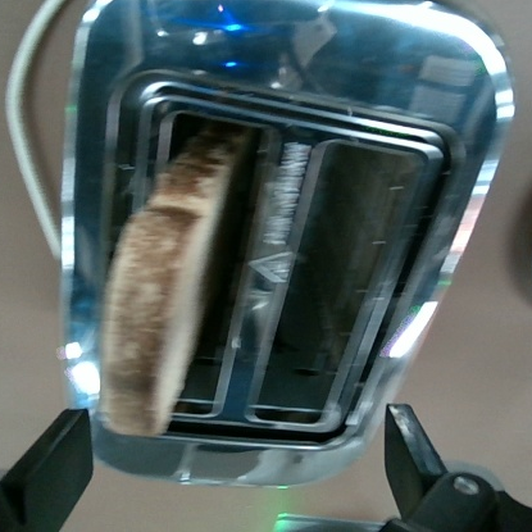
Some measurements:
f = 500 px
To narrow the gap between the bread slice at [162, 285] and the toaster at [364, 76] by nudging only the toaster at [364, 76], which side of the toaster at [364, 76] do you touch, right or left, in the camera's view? right
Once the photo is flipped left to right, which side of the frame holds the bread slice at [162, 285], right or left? right
